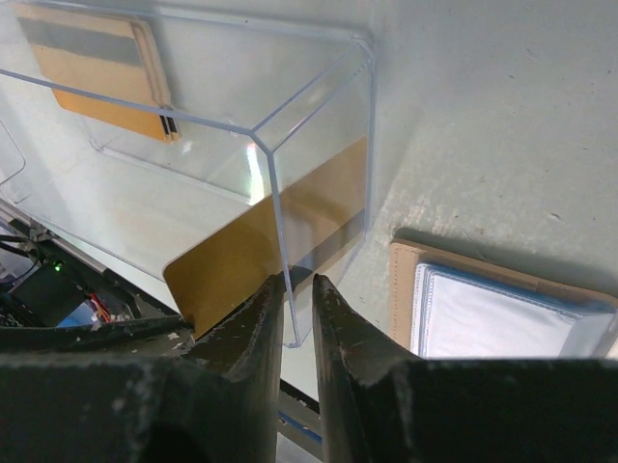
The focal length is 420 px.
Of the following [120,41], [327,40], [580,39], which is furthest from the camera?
[120,41]

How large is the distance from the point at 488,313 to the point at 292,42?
129 millimetres

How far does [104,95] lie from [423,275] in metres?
0.176

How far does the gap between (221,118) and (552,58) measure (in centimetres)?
13.0

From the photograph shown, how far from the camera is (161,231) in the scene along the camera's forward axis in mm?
300

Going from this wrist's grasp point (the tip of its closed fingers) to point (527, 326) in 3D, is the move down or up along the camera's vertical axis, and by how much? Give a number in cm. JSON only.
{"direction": "down", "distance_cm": 1.9}

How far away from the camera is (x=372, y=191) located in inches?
6.73

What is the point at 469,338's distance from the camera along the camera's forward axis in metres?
0.184

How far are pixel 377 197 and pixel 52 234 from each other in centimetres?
43.5

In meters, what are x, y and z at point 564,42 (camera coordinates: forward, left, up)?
(0.106, -0.065, 0.048)

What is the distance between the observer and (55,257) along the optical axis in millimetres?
468

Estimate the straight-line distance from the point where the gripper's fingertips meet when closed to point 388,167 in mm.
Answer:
55

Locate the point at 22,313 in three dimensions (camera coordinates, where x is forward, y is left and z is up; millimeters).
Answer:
(427, 303, -86)

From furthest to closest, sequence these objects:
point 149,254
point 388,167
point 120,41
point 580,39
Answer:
point 149,254 > point 120,41 > point 388,167 > point 580,39

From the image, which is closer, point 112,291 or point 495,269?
point 495,269

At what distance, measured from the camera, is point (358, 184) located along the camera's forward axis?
16.9 centimetres

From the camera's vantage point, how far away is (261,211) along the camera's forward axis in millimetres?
136

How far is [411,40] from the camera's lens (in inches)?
4.90

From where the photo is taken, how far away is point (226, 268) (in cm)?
13.3

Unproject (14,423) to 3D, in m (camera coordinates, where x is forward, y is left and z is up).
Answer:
(0.031, 0.022, -0.015)

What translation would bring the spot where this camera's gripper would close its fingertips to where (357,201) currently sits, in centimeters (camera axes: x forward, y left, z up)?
(2.5, -2.4, 3.1)

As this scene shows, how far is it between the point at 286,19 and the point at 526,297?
132 mm

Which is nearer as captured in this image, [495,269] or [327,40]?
[327,40]

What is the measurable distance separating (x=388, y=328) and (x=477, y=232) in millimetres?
90

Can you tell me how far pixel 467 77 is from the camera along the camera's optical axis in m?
0.123

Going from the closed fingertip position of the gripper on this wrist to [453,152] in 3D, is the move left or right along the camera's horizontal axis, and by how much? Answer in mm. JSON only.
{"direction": "right", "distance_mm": 53}

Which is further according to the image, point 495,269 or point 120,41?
point 120,41
